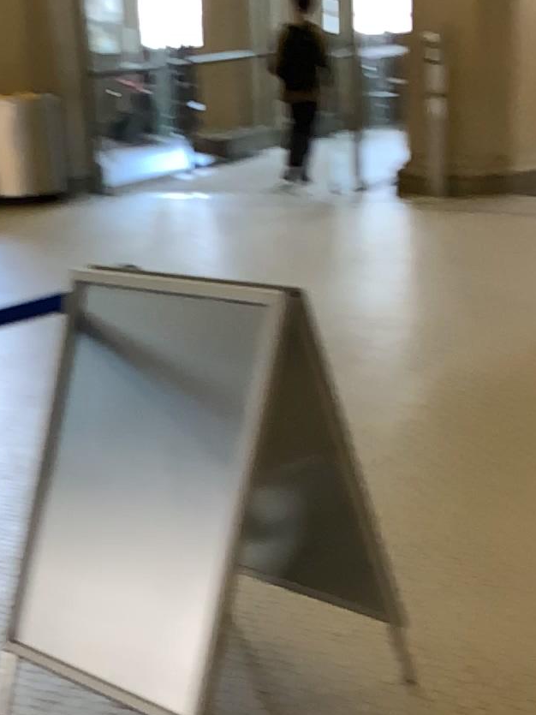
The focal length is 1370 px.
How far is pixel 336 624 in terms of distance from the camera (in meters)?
3.46

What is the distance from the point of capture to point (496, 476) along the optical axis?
14.9ft

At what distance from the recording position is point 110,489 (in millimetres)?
2905

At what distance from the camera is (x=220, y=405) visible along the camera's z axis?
8.89 ft

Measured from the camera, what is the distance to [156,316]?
113 inches

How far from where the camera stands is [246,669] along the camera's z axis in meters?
3.27

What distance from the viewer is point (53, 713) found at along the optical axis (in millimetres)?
3060

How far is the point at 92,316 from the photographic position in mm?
2972
